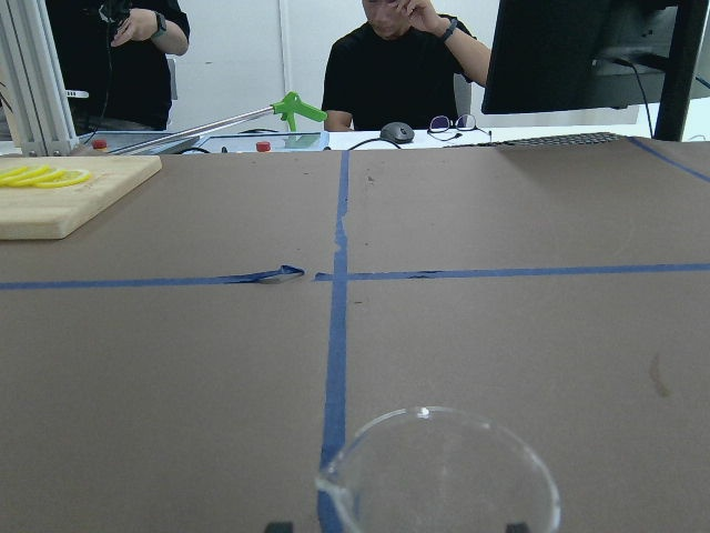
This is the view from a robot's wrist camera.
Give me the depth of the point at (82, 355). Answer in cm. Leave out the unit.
28
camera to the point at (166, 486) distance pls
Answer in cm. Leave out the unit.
20
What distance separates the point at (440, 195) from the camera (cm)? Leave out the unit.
53
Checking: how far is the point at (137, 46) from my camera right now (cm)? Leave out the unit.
157
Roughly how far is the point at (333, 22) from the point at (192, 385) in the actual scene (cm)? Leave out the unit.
242
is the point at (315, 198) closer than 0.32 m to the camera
no
